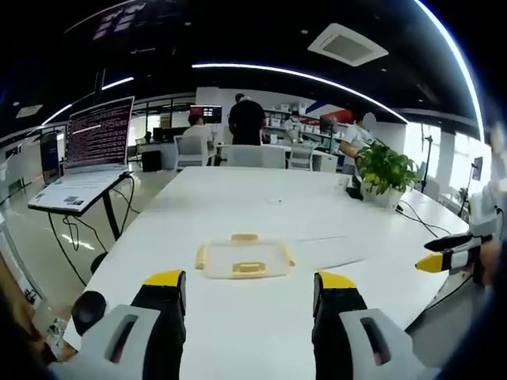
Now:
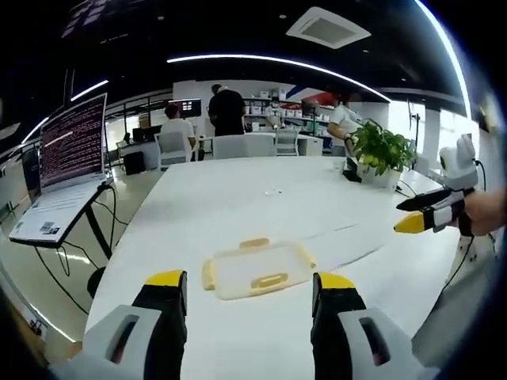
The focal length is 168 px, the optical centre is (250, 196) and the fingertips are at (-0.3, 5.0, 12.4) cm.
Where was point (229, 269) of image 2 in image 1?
[219, 255]
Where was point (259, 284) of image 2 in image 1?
[239, 269]
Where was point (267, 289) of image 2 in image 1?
[247, 275]
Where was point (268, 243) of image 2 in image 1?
[256, 239]
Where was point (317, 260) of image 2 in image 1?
[298, 260]
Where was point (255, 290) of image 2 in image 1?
[236, 274]
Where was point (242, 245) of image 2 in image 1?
[234, 237]
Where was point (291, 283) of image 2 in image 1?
[270, 273]
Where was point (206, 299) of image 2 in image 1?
[195, 276]
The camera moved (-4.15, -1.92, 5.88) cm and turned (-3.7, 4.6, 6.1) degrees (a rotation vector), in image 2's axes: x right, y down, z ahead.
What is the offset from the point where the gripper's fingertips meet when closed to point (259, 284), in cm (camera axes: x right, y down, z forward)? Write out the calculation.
In image 1: (239, 269)
Lens distortion: too large to triangulate
Estimated depth ≈ 23.1 cm
Right of the camera ≈ 1.4 cm
Down from the camera ≈ 13.4 cm
From the fingertips = (right, down, depth) - fingertips = (1.4, 13.4, 23.1) - (-0.3, 5.0, 12.4) = (1.7, 8.4, 10.7) cm
Between the fingers? no
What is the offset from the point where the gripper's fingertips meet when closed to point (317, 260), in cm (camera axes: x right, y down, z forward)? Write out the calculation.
In image 1: (298, 260)
Lens distortion: too large to triangulate
Estimated depth ≈ 30.0 cm
Right of the camera ≈ 13.4 cm
Down from the camera ≈ 12.9 cm
From the fingertips = (right, down, depth) - fingertips = (13.4, 12.9, 30.0) - (-0.3, 5.0, 12.4) = (13.7, 7.9, 17.6) cm
Between the fingers? no
